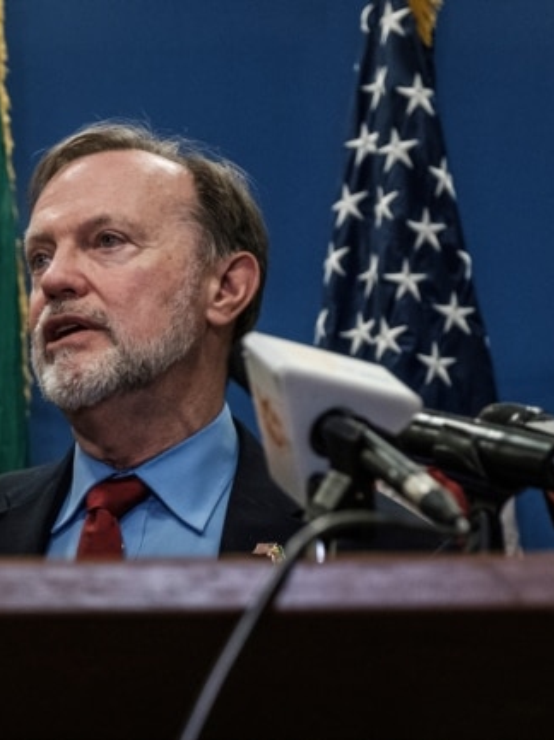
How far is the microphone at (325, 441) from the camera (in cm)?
177.3
